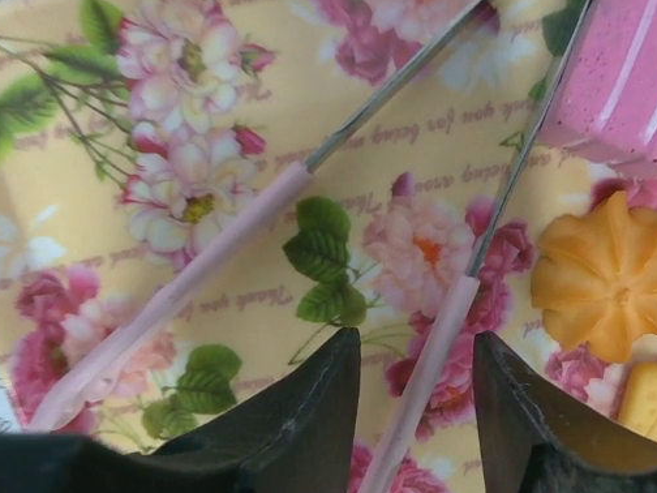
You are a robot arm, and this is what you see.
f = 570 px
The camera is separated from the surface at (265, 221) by 6.1in.
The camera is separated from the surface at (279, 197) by 6.0in.
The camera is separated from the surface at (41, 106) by 6.3in.
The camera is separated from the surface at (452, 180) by 5.7in.
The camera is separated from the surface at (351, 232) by 6.0in.
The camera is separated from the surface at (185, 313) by 6.4in.
